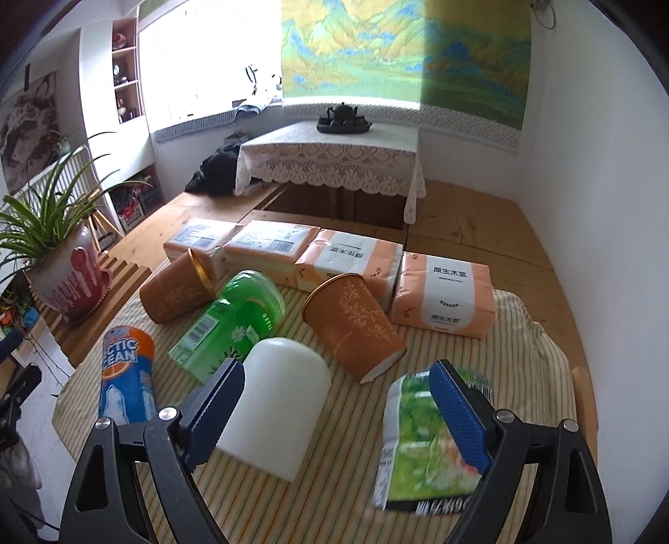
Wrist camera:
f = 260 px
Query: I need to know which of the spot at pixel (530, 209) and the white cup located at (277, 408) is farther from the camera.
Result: The spot at pixel (530, 209), by depth.
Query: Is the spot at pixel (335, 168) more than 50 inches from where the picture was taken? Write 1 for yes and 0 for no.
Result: 0
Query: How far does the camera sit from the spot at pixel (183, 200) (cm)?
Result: Estimated at 130.5 centimetres.
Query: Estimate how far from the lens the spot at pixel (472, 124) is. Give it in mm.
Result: 1092 millimetres from the camera.
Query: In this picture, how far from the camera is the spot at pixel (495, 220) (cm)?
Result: The camera is 109.5 centimetres from the spot at pixel (495, 220).
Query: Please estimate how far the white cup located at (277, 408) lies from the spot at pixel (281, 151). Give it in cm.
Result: About 97.9 centimetres.
